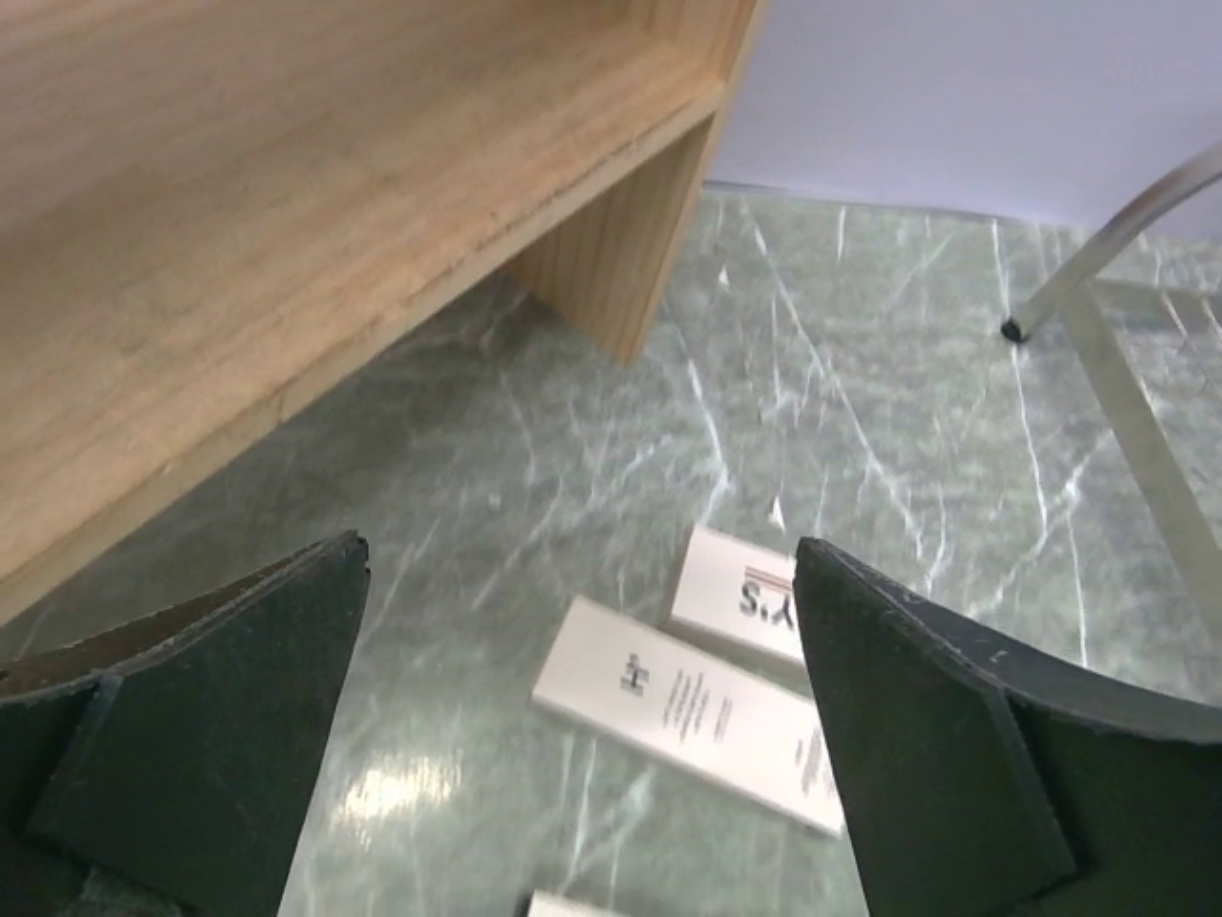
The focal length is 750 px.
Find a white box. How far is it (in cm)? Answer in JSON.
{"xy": [669, 698], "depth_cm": 37.3}
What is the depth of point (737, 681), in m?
0.383
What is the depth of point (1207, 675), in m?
0.480
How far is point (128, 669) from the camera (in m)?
0.079
